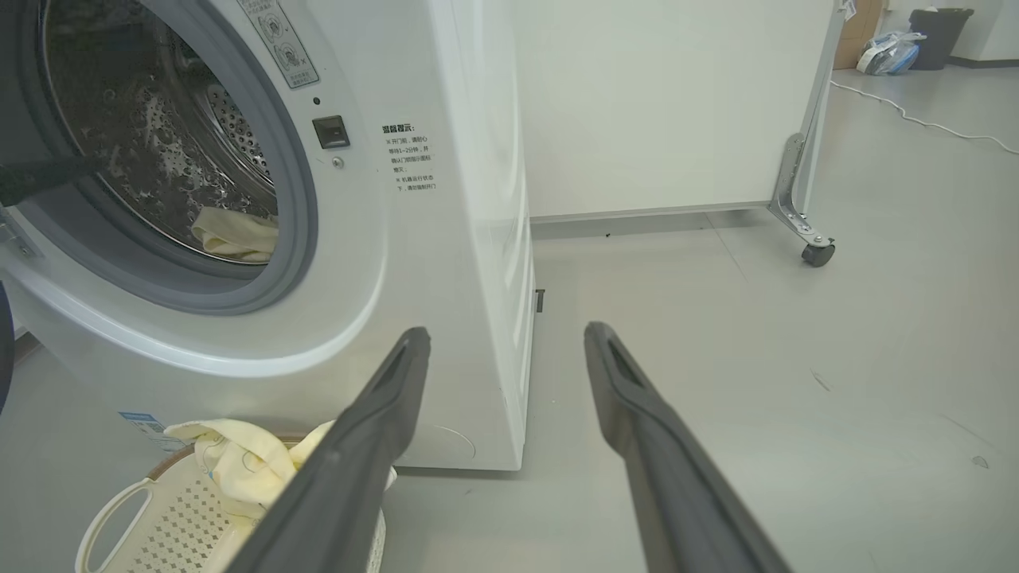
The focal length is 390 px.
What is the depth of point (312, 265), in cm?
37.1
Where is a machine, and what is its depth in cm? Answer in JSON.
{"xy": [313, 114], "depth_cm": 28.1}
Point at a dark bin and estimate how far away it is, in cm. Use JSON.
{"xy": [939, 42], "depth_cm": 162.4}
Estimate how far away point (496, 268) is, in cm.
37.7
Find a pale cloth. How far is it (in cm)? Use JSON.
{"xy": [239, 235], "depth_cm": 47.6}
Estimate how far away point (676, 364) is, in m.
0.68
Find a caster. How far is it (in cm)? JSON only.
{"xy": [815, 255], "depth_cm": 83.2}
